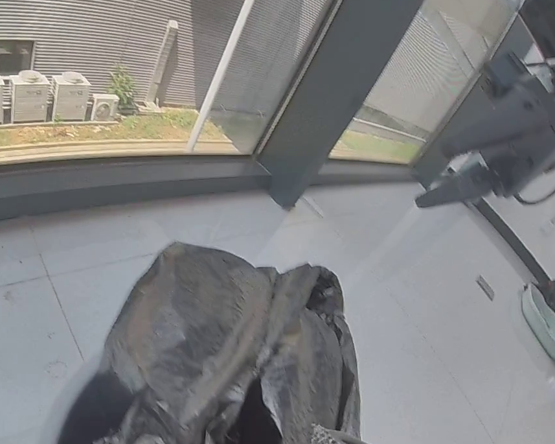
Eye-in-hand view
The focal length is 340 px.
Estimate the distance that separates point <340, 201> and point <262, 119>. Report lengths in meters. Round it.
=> approx 0.41 m
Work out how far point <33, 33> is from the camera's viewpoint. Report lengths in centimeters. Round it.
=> About 42 cm from the camera.
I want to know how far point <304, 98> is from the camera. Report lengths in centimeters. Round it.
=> It's 87 cm away.
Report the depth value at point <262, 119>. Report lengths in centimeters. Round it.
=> Approximately 95 cm.
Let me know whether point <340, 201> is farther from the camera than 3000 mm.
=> no
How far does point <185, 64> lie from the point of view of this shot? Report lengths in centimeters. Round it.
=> The depth is 69 cm.
